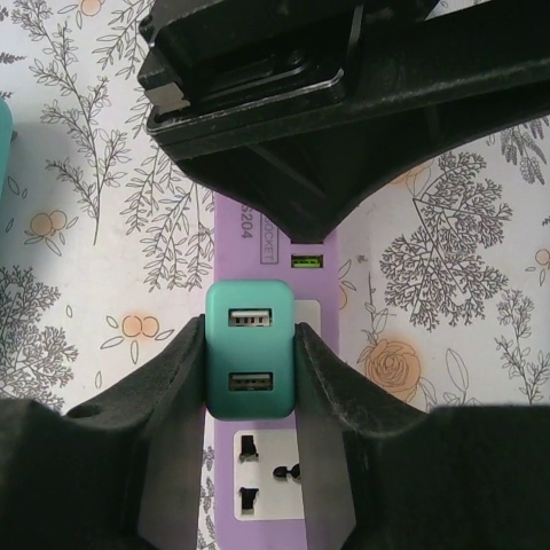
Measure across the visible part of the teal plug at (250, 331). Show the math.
Real span: about 3.9 cm
Edge pixels: (250, 280), (250, 419)
Span in the image = 419 - 280 = 139 px
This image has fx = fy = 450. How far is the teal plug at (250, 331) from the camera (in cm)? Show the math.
Distance = focal length * real span / span in the image = 450 * 3.9 / 139 = 12.6 cm
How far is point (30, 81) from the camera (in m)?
0.21
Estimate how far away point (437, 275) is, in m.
0.21
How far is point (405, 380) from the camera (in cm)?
20.6
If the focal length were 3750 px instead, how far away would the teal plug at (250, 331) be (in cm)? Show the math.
Distance = focal length * real span / span in the image = 3750 * 3.9 / 139 = 105.2 cm
